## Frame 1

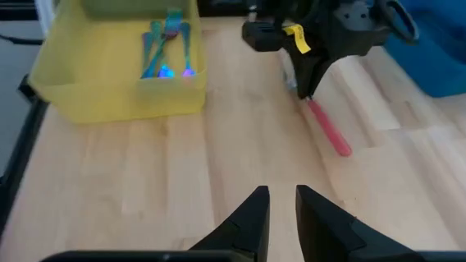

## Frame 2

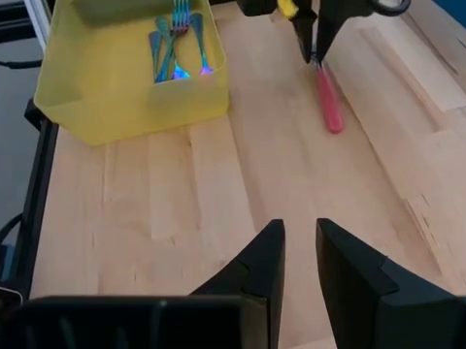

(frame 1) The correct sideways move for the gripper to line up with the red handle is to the right.
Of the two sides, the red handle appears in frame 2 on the right.
